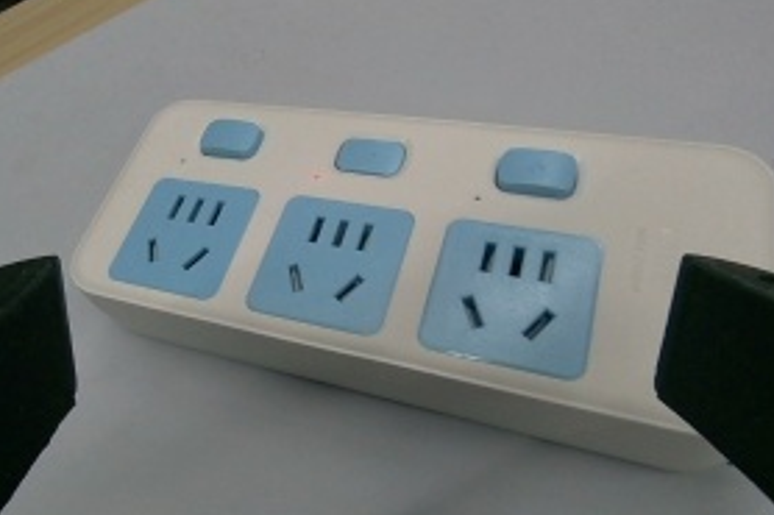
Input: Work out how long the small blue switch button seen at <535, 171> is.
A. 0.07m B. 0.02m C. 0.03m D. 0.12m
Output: B
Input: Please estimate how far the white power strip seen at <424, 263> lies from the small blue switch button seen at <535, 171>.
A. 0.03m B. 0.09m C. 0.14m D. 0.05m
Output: A
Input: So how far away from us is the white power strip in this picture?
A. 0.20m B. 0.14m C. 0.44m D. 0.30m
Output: B
